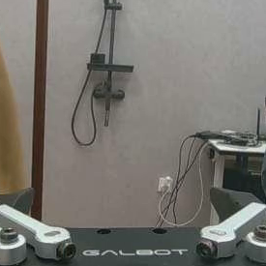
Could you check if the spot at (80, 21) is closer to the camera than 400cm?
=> Yes
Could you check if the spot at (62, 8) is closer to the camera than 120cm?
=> No
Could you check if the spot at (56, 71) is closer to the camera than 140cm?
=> No
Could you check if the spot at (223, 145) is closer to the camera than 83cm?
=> No
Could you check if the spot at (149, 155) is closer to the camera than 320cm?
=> Yes
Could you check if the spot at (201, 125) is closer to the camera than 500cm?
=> Yes
